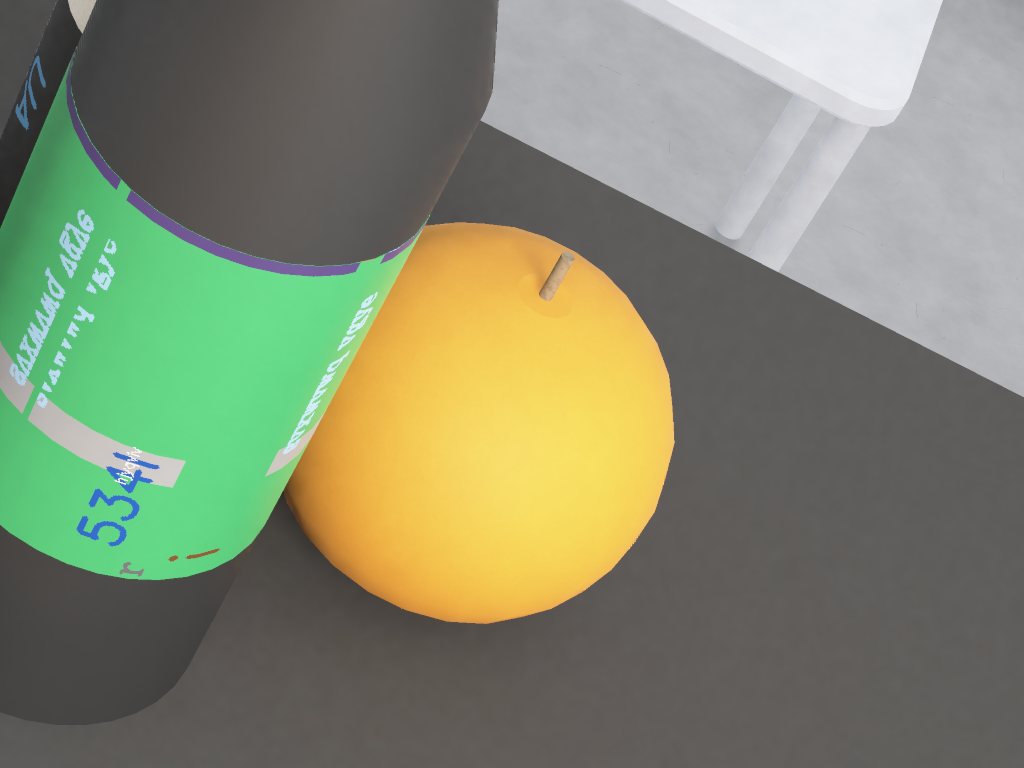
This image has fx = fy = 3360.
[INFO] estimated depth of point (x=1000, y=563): 27.7 inches.
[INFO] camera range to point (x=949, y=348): 126.6 inches.
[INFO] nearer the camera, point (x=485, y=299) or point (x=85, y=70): Point (x=85, y=70).
